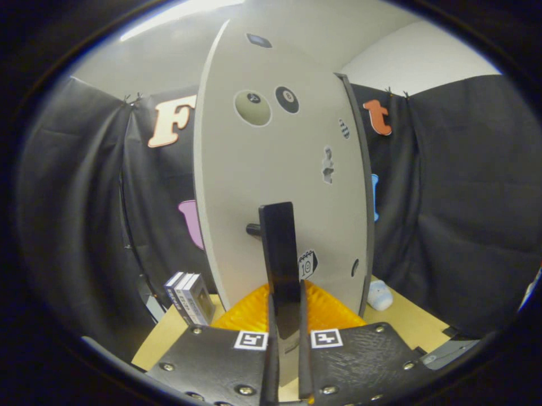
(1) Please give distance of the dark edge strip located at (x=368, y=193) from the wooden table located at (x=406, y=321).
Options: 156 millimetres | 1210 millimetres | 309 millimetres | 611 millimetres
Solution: 611 millimetres
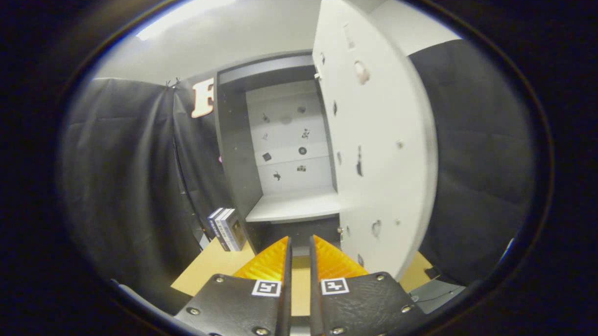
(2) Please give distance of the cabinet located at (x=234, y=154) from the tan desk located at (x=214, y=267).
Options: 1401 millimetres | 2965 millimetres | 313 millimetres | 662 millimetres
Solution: 662 millimetres
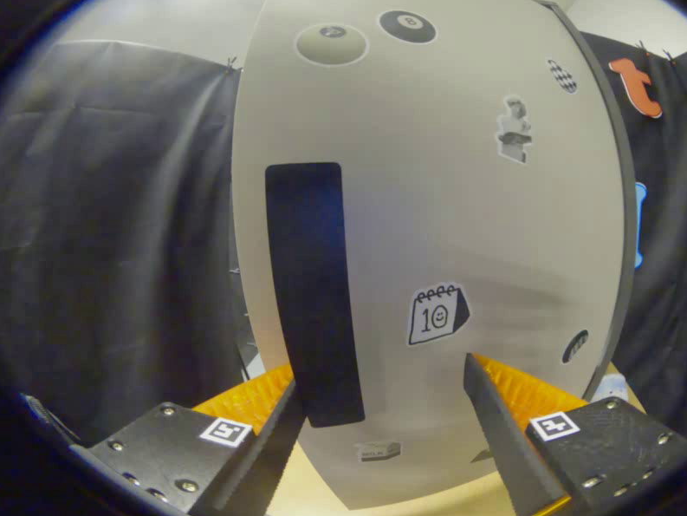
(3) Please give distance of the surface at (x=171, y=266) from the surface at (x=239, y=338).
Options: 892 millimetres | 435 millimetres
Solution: 435 millimetres
